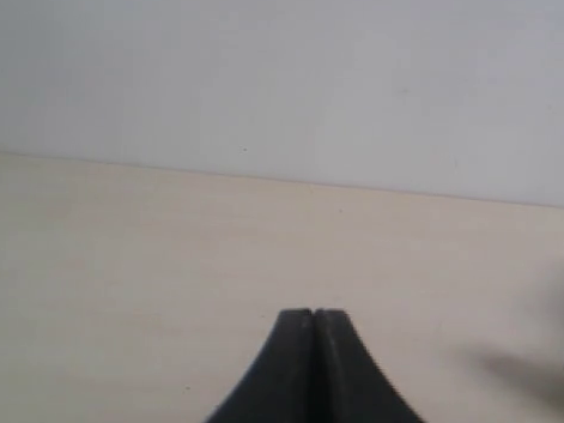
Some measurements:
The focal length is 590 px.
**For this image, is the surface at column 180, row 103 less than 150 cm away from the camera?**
Yes.

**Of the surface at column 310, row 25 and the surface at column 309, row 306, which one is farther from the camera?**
The surface at column 310, row 25.

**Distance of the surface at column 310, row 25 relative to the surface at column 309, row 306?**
31.3 cm.

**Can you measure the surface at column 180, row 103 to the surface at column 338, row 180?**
21.0 cm.

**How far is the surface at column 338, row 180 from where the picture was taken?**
72.8 cm.

